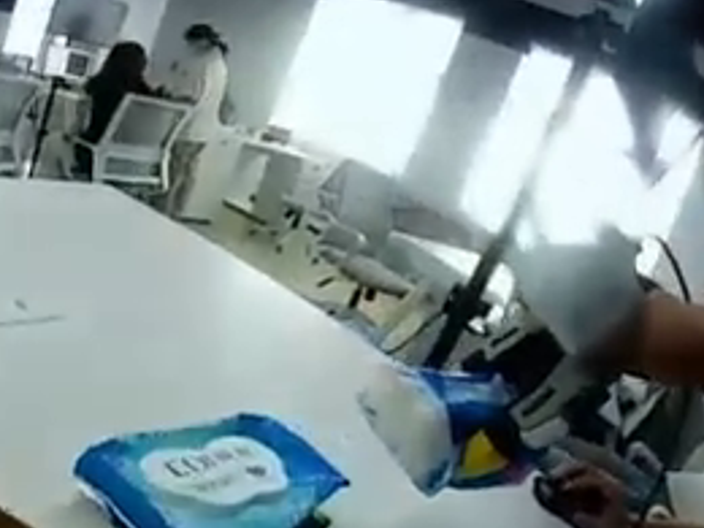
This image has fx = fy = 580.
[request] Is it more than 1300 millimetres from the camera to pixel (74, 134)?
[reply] yes
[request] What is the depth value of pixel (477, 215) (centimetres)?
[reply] 430.5 centimetres
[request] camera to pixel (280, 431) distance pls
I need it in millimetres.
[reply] 424 millimetres
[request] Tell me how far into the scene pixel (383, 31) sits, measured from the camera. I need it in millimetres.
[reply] 4618 millimetres
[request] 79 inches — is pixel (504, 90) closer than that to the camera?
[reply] no
